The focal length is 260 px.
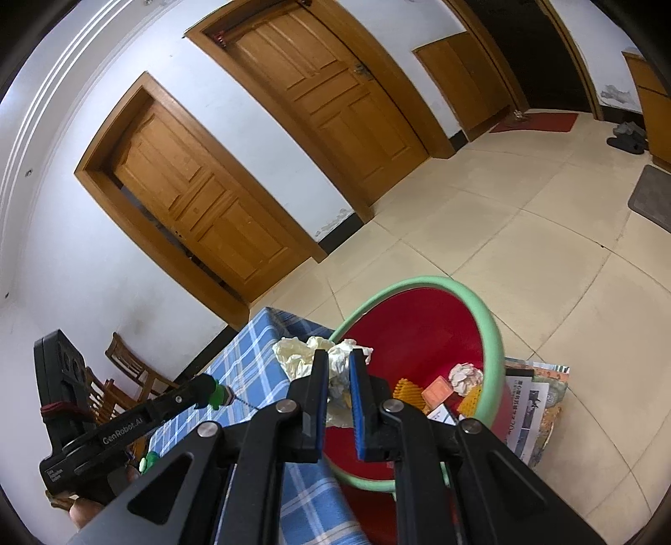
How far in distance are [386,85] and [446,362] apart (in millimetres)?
2081

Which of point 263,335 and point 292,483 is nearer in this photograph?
point 292,483

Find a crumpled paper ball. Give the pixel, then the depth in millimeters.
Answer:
(465,373), 367 millimeters

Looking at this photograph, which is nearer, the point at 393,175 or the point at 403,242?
the point at 403,242

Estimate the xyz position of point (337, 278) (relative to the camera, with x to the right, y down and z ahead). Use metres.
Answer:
(0.009, -0.079, 1.590)

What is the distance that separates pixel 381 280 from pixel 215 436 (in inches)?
49.97

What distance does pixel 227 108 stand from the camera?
49.19 inches

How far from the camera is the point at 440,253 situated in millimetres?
1126

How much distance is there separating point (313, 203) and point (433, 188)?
0.829m

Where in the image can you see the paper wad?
[337, 369]

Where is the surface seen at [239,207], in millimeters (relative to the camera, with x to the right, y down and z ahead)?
(-748, -645, 1814)

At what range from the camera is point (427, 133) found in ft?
5.534

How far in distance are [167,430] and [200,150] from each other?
183.2 centimetres

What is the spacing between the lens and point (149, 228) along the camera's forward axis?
5.237 ft

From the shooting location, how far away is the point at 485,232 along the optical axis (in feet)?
3.288

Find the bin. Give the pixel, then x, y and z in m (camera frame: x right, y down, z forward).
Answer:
[490, 336], at (0.129, 0.037, 0.185)

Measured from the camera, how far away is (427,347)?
0.385 meters

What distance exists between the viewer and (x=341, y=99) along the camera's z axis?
1569 millimetres

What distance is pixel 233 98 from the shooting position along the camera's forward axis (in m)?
1.222
